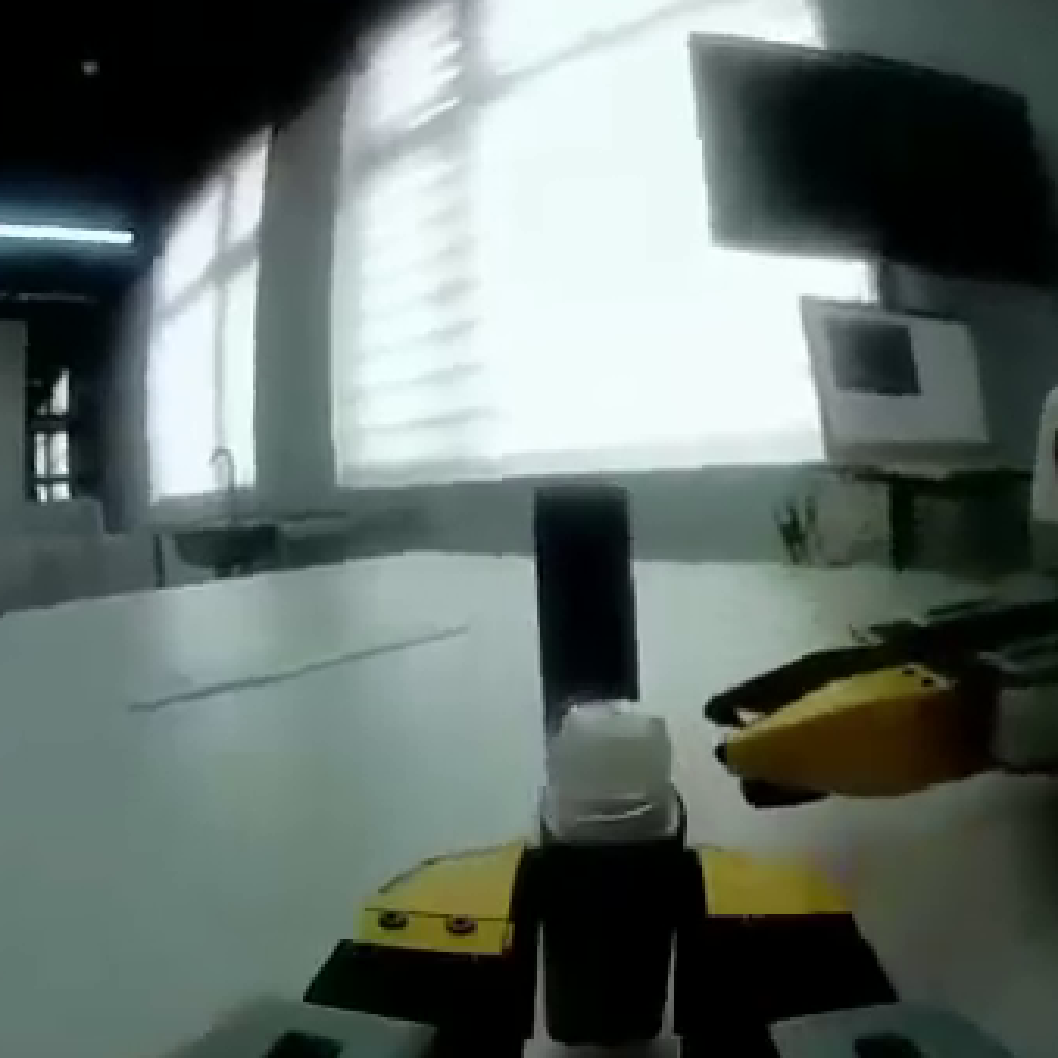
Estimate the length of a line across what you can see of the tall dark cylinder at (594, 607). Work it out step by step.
Physical span ≈ 3.3 cm
Edges: (539, 610), (636, 605)
Span in pixels = √((636 - 539)² + (610 - 605)²) = 97 px
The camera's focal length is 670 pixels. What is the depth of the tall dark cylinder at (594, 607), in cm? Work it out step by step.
Distance from the camera = focal length · physical span / span in pixels = 670 · 3.3 / 97 = 22.8 cm
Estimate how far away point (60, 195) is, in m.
2.520
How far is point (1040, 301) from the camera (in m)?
0.881
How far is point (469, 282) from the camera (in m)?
1.731
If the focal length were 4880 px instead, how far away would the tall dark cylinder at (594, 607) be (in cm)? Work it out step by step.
Distance from the camera = focal length · physical span / span in pixels = 4880 · 3.3 / 97 = 166.0 cm
